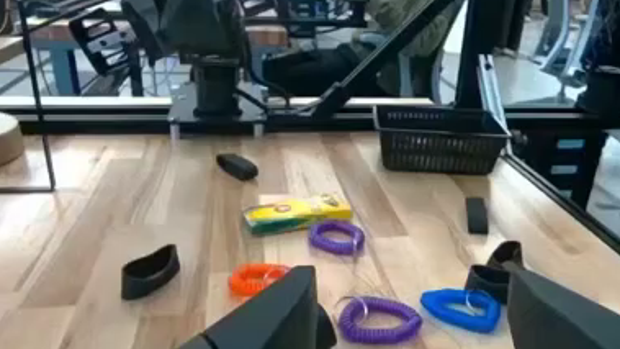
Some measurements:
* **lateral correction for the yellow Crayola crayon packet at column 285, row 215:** Left.
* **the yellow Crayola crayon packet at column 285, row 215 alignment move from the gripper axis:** Left by 8.5 cm; down by 11.5 cm.
